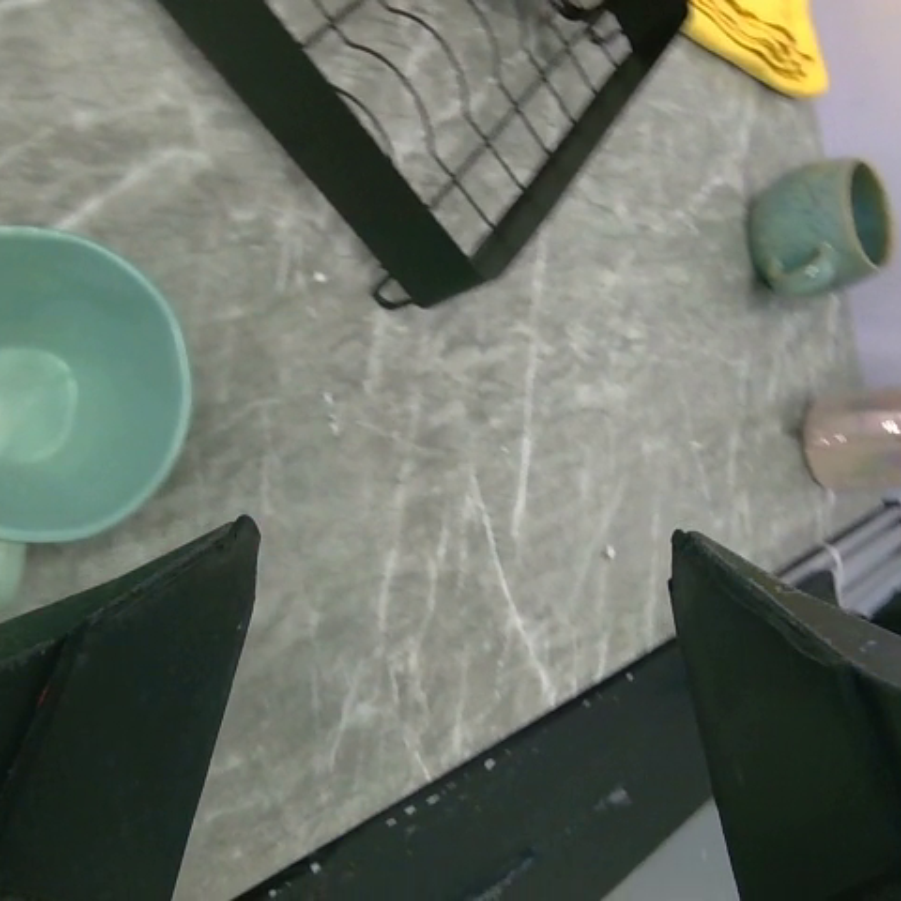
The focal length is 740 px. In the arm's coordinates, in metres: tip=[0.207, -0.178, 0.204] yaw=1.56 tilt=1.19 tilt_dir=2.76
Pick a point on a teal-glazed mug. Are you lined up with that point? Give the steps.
Teal-glazed mug: at (45, 389)
Going straight down, the gripper lands at: (157, 554)
Gap right in the picture ≈ -0.046 m
Gap up in the picture ≈ 0.059 m
Picture right, in the arm's axes = (cos(yaw), sin(yaw)) = (cos(1.56), sin(1.56)) = (0.011, 1.000)
Picture up, in the arm's axes = (-sin(yaw), cos(yaw)) = (-1.000, 0.011)
Move = gap right × picture right + gap up × picture up = -0.046 × (0.011, 1.000) + 0.059 × (-1.000, 0.011) = (-0.060, -0.045) m
New position = tip + move = (0.207, -0.178) + (-0.060, -0.045) = (0.147, -0.223) m
Length of the move = √((-0.060)² + (-0.045)²) = 0.075 m
Lined up (within 0.02 m)? 0.075 ≥ 0.02, so no
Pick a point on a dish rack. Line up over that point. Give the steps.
Dish rack: at (445, 121)
Going straight down, the gripper lands at: (157, 554)
Gap right in the picture ≈ 0.130 m
Gap up in the picture ≈ 0.241 m
Picture right, in the arm's axes = (cos(yaw), sin(yaw)) = (cos(1.56), sin(1.56)) = (0.011, 1.000)
Picture up, in the arm's axes = (-sin(yaw), cos(yaw)) = (-1.000, 0.011)
Move = gap right × picture right + gap up × picture up = 0.130 × (0.011, 1.000) + 0.241 × (-1.000, 0.011) = (-0.240, 0.133) m
New position = tip + move = (0.207, -0.178) + (-0.240, 0.133) = (-0.033, -0.045) m
Length of the move = √((-0.240)² + 0.133²) = 0.274 m
Lined up to begin with (within 0.02 m)? 0.274 ≥ 0.02, so no
